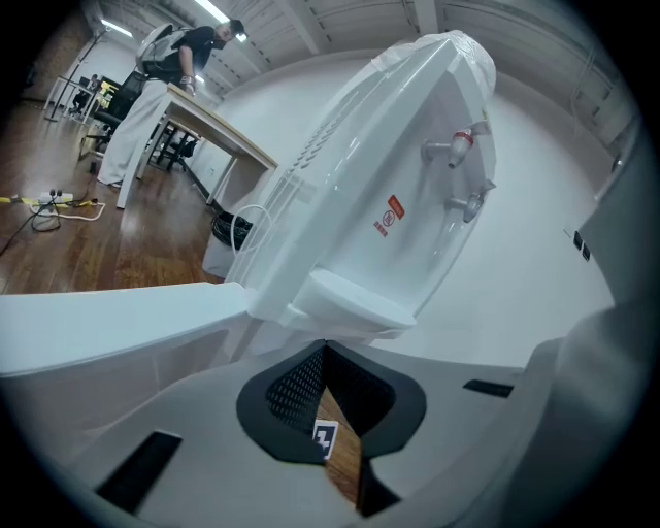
### depth from camera for the surface at (327, 182)
Measure in centimeters.
10.2 centimetres.

### please estimate depth for the surface at (268, 375)
Measure in centimeters.
6.0 centimetres.

### How far into the scene is the surface at (358, 240), counting from the camera? Measure in centimeters.
16.2 centimetres.

